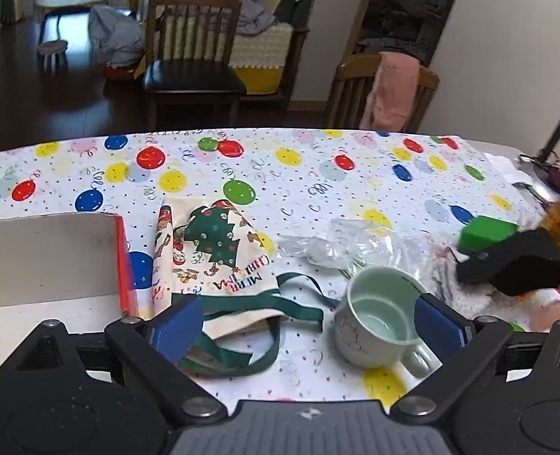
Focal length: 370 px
Input: Camera distance of the table near (264, 164) in inches? Tell me briefly.
Output: Close to 21.4 inches.
Input: How far back from the lens is the Christmas-print cloth bag near (215, 262) in inches? Tell me briefly.
Output: Roughly 15.0 inches.
Input: How far does the camera sit from the red-edged box near (19, 257) in inches? Tell me briefly.
Output: Roughly 10.4 inches.
